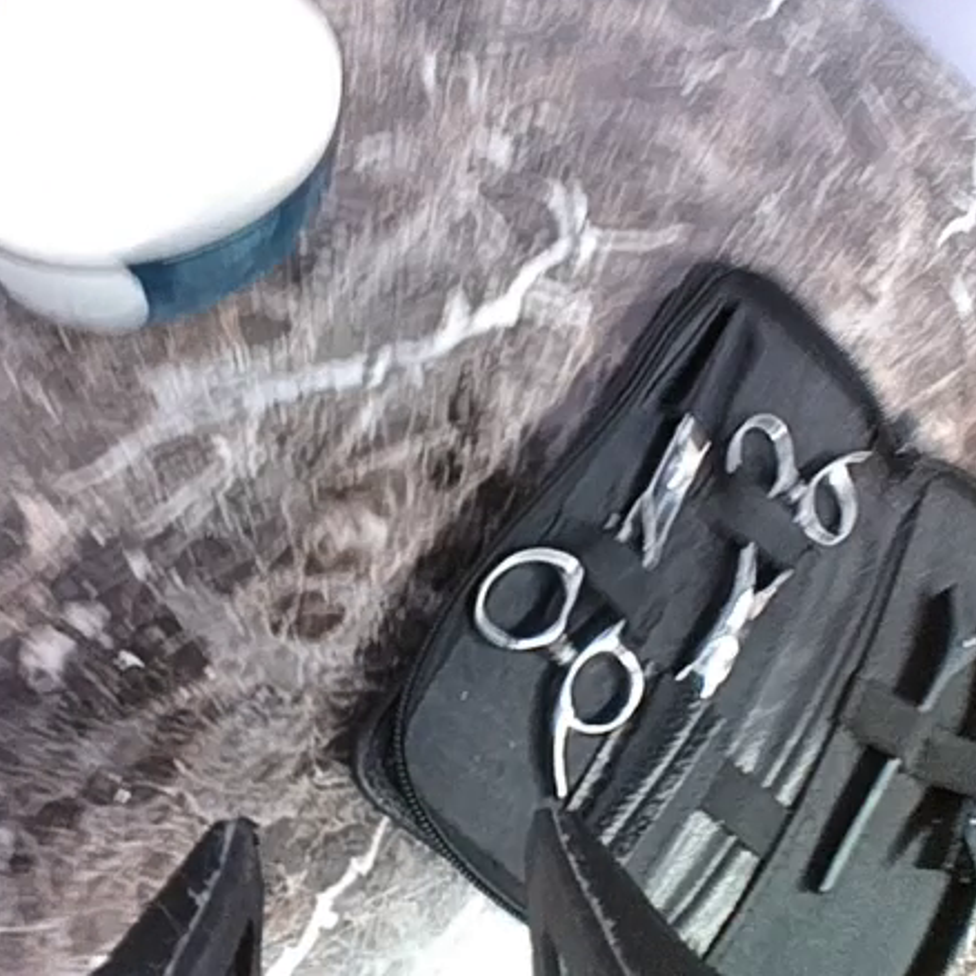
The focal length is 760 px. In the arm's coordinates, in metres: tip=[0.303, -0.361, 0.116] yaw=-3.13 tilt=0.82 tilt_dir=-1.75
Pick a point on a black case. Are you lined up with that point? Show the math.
Black case: pixel (721, 799)
Spot straight below the gripper: (322, 798)
Offset right in the image ≈ 0.113 m
Offset up in the image ≈ -0.009 m
Image right, in the arm's axes = (cos(yaw), sin(yaw)) = (cos(-3.13), sin(-3.13)) = (-1.000, -0.012)
Image up, in the arm's axes = (-sin(yaw), cos(yaw)) = (0.012, -1.000)
Move = offset right × image right + offset up × image up = 0.113 × (-1.000, -0.012) + (-0.009) × (0.012, -1.000) = (-0.113, 0.008) m
Goal = tip + move = (0.303, -0.361) + (-0.113, 0.008) = (0.190, -0.353) m
Distance to move = √((-0.113)² + 0.008²) = 0.113 m
Lined up (within 0.02 m)? 0.113 ≥ 0.02, so no
